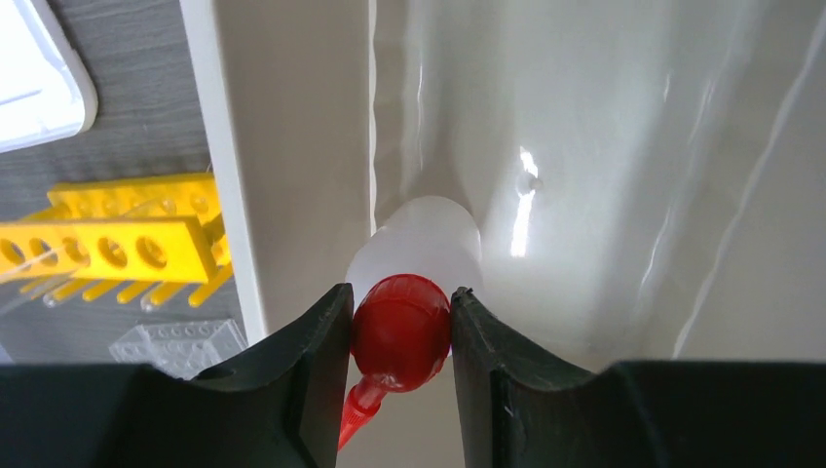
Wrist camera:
### Quick one: is the white lid at (47, 90) leftward of the tool tip?
Yep.

### What advance is still needed to bring the fingertips level with the white lid at (47, 90), in centimetres? Roughly is fine.
~21 cm.

